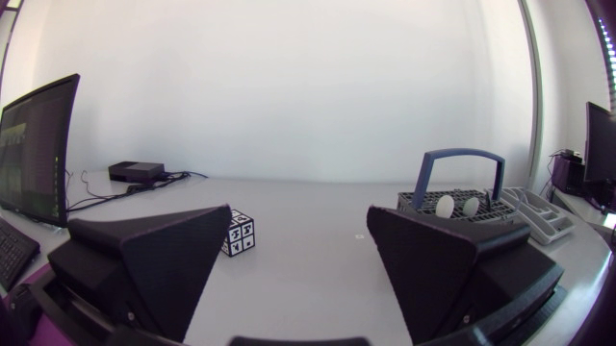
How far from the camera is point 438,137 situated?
78.6cm

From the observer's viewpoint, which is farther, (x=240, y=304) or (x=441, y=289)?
(x=240, y=304)

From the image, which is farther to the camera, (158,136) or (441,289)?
(158,136)

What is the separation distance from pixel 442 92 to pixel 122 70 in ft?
4.75

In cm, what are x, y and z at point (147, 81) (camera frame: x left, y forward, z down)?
(65.5, 74.0, -32.8)

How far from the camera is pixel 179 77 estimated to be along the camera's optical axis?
2.433ft

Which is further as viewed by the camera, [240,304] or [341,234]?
[341,234]

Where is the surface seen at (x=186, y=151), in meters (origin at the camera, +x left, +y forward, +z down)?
(0.453, 0.796, -0.022)

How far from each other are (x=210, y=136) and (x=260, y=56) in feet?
1.17

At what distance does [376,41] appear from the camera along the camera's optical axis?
716 millimetres

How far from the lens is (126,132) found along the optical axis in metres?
0.78

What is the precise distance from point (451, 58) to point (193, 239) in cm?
107.1

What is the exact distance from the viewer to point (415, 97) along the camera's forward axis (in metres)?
0.76

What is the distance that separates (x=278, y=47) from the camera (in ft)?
2.38

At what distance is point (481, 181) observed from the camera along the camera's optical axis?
825 mm

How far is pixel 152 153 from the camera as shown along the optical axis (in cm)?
79.7

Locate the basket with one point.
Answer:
(452,200)

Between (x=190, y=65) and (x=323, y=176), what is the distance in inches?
27.00
